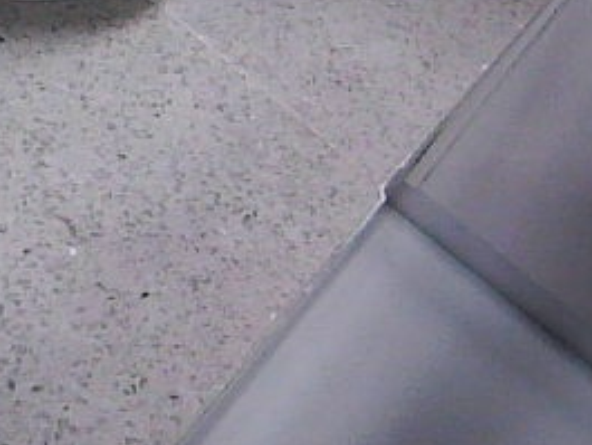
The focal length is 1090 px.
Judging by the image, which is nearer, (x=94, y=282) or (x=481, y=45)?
(x=94, y=282)

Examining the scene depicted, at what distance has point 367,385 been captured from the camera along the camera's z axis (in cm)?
105.2

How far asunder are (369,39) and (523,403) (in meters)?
0.714

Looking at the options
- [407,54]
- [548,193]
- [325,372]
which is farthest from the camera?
[548,193]

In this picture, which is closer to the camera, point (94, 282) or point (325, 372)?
point (94, 282)

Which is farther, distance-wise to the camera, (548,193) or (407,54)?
(548,193)

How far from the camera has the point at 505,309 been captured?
3.795 ft

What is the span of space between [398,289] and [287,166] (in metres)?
0.730

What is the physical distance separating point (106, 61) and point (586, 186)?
915 mm

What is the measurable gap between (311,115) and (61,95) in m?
0.096

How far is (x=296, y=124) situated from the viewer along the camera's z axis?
41.6cm

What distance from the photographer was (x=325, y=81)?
433 millimetres

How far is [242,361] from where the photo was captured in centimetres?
35.5

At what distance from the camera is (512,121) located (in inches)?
47.93

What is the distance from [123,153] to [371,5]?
14.4 cm

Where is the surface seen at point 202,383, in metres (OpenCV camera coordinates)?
(-0.029, 0.049, 0.346)

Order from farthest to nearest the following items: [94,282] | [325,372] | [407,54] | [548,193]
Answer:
[548,193], [325,372], [407,54], [94,282]

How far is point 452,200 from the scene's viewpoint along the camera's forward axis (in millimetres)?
1336

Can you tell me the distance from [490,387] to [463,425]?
5.6 centimetres

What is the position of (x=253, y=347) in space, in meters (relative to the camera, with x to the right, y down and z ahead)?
(-0.014, 0.040, 0.359)

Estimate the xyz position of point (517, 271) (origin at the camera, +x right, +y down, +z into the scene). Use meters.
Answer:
(0.254, 0.056, 1.266)

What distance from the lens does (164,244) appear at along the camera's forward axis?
1.207 feet

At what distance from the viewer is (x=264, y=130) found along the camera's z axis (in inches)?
16.12
